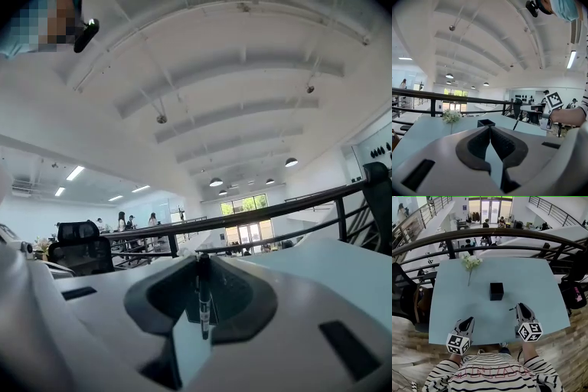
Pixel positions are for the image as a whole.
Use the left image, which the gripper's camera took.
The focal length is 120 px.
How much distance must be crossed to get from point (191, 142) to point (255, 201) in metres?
4.748

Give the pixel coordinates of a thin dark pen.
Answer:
(201, 305)

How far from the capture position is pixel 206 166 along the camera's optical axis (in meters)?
5.854

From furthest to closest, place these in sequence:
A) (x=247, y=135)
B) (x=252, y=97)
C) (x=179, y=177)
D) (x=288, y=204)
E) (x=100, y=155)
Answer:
(x=179, y=177), (x=247, y=135), (x=252, y=97), (x=100, y=155), (x=288, y=204)

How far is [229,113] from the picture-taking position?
120.55 inches

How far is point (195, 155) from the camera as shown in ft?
15.885

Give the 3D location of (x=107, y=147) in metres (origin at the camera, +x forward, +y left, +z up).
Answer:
(2.039, 1.877, 1.028)

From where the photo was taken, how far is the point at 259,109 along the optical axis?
9.095 ft

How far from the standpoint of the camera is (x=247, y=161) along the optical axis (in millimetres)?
5302

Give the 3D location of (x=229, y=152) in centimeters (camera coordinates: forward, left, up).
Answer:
(498.7, -150.6, 198.5)

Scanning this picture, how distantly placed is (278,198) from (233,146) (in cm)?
394.6

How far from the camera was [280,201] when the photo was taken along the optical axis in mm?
5585

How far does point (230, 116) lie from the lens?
10.071 ft

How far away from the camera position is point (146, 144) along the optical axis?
3.341m

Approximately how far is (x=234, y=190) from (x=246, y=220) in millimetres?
6190

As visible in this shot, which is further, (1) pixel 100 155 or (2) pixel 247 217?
(1) pixel 100 155

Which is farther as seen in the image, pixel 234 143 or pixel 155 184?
pixel 234 143

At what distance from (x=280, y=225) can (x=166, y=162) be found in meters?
6.817
